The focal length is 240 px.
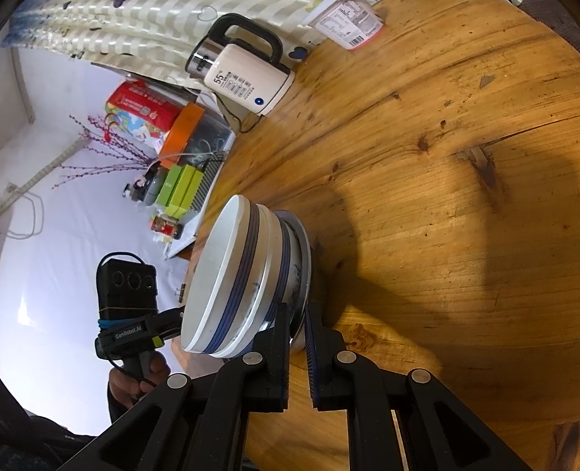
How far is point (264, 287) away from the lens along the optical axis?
113mm

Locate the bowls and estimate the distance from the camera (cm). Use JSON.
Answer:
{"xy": [229, 279], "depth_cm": 10.5}

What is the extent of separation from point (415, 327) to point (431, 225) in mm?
56

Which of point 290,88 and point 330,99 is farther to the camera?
point 290,88

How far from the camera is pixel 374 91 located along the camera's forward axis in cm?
20.8

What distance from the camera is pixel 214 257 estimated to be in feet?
0.59

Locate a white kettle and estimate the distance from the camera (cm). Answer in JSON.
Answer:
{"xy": [245, 75], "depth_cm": 43.8}

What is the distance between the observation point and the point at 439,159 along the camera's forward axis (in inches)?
4.94

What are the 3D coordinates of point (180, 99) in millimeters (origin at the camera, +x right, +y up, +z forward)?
(-438, 549, 789)

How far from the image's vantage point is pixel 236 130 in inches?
28.86

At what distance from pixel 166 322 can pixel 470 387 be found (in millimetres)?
229

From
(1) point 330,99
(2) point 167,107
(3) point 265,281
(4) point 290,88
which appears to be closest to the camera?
(3) point 265,281

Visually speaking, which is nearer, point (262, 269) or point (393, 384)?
point (393, 384)

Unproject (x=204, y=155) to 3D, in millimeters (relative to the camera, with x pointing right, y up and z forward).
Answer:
(-307, 292, 805)

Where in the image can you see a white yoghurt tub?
(349, 20)

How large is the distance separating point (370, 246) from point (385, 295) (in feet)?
0.12

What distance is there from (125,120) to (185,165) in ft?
1.11

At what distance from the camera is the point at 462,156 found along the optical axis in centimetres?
11.2

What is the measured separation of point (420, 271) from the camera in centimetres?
11.5

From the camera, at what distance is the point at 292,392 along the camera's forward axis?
0.496ft

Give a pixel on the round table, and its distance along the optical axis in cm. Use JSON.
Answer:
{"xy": [469, 177], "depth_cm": 10.5}
